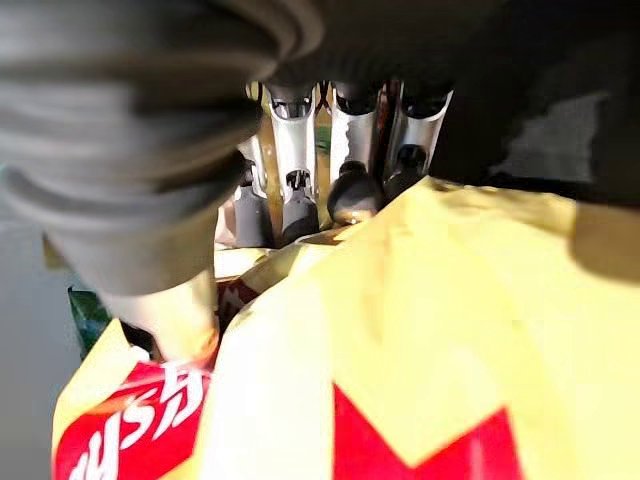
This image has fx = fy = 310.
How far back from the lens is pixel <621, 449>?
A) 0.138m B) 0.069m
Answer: B
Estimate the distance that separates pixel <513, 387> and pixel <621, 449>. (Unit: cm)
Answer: 2.3cm
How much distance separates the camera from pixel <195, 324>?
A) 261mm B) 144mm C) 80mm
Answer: C
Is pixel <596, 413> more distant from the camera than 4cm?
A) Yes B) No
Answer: A
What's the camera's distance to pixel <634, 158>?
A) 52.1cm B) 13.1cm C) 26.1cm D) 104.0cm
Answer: B
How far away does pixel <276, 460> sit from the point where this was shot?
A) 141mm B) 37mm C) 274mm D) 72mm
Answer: D
